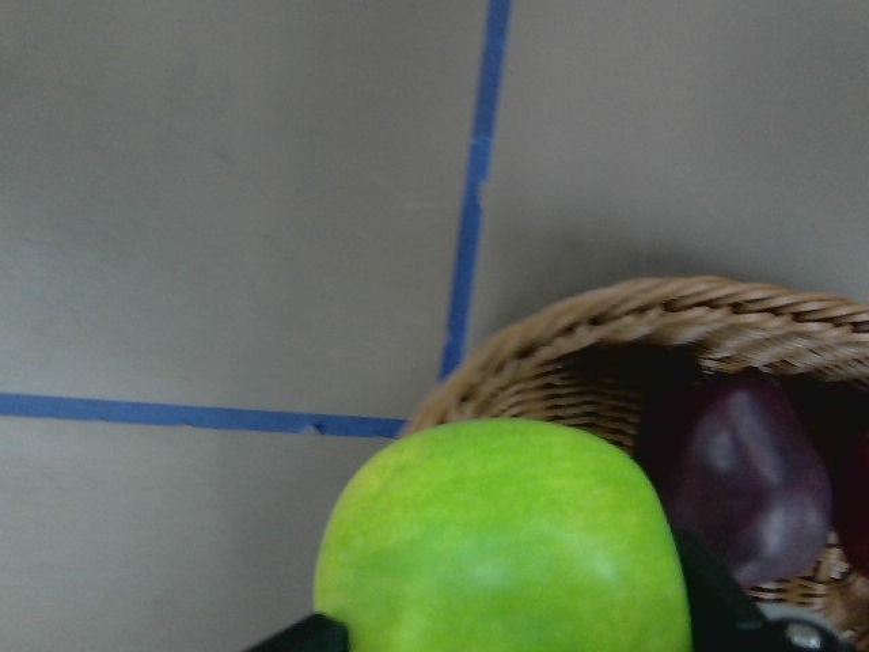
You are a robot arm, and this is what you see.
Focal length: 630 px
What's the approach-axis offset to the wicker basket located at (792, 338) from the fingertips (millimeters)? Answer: 105 mm forward.
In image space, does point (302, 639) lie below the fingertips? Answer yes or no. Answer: Yes.
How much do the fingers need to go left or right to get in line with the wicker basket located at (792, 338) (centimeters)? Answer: Close to 13.4 cm to the right.
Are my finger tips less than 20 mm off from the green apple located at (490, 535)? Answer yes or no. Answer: no
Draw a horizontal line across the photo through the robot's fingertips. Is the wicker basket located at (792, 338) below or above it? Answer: In the photo, the wicker basket located at (792, 338) is above the robot's fingertips.
